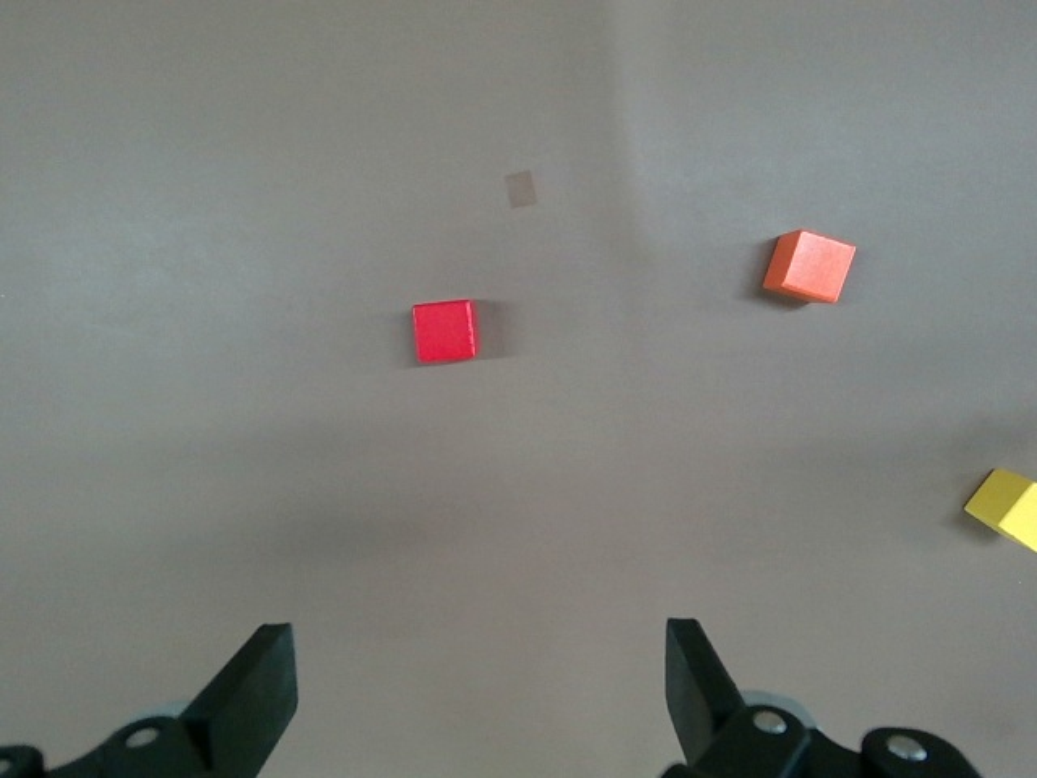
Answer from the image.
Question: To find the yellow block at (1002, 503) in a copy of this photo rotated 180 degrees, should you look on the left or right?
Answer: left

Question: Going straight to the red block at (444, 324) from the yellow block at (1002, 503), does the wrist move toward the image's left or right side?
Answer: left

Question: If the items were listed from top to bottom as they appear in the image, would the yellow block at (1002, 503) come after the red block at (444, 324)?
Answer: yes

